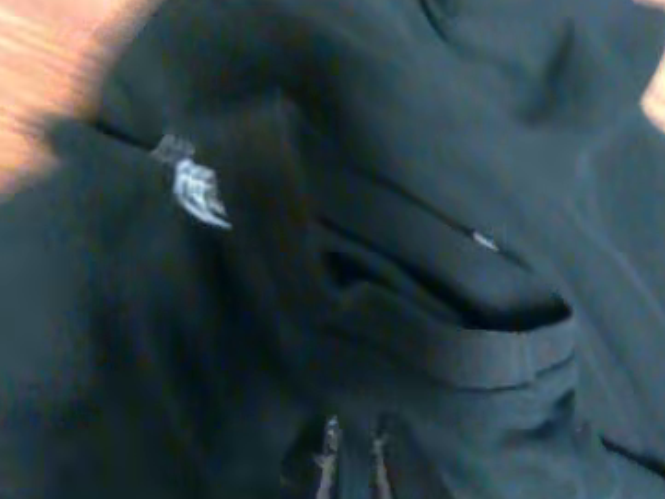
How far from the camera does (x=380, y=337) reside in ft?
0.614

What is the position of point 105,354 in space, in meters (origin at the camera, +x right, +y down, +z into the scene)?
(-0.063, 0.029, 0.169)

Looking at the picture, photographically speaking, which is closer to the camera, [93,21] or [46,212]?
[46,212]

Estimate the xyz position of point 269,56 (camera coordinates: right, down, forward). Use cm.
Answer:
(-2.2, -6.8, 20.7)

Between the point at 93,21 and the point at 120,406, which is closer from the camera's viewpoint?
the point at 120,406

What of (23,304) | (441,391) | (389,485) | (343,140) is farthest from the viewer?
(343,140)

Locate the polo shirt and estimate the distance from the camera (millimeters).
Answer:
(524, 249), 216 millimeters

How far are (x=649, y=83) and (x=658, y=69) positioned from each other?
0.50 inches

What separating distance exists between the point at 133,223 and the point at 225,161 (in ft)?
0.112

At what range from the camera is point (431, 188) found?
0.693 ft

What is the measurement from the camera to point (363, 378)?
18.4 centimetres

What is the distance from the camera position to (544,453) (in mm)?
195

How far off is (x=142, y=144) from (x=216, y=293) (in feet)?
0.173

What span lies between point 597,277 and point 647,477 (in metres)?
0.072

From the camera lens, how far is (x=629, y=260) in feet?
0.755

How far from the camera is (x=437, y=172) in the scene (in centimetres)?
21.2

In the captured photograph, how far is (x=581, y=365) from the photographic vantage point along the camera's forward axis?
21.1 cm

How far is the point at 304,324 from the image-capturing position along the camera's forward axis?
18.4 cm
